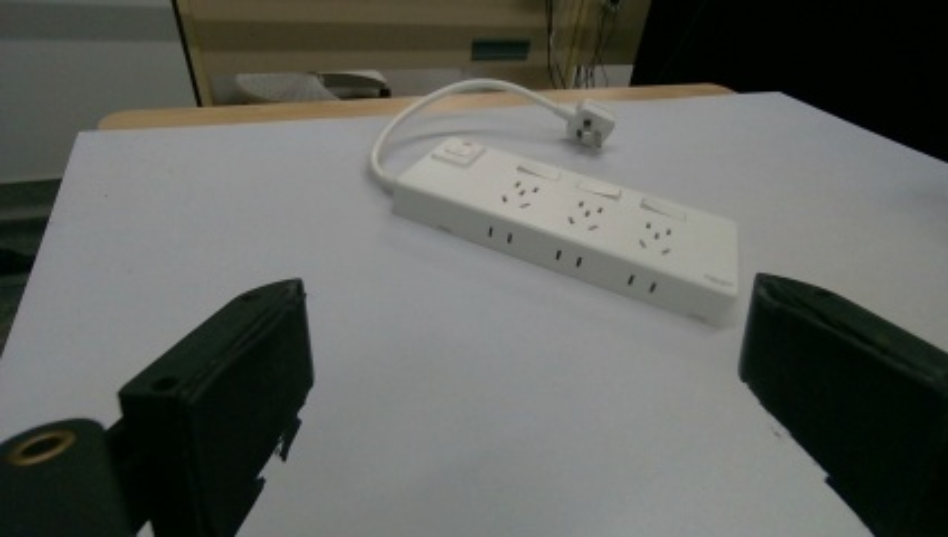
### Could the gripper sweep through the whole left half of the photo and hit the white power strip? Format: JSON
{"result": "no"}

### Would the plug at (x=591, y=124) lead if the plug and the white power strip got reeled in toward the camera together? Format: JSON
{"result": "no"}

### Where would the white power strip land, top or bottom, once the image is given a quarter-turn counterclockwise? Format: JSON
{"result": "top"}

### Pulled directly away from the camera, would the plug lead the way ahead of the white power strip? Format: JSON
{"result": "yes"}

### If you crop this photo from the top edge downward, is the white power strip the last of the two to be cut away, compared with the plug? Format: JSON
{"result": "yes"}

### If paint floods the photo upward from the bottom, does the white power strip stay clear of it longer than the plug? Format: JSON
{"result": "no"}

